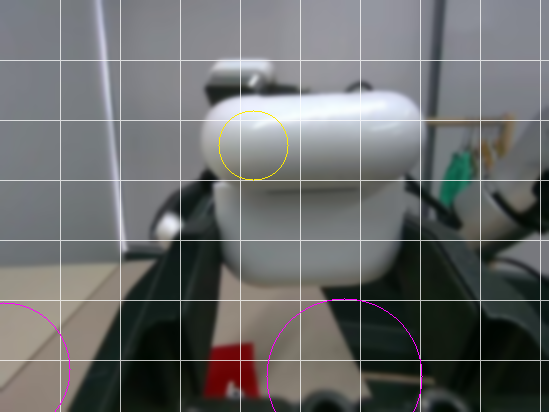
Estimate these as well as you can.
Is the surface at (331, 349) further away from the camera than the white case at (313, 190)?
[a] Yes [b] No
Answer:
[a] Yes
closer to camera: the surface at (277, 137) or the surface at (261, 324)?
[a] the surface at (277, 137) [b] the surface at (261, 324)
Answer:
[a] the surface at (277, 137)
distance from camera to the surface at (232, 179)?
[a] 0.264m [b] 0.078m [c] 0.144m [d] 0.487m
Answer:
[b] 0.078m
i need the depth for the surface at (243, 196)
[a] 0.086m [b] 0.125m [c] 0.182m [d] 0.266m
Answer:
[a] 0.086m
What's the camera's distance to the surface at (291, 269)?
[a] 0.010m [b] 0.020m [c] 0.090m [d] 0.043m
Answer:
[c] 0.090m
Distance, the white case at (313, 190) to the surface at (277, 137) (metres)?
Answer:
0.017m.
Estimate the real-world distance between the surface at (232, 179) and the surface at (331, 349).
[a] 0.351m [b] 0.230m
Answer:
[a] 0.351m
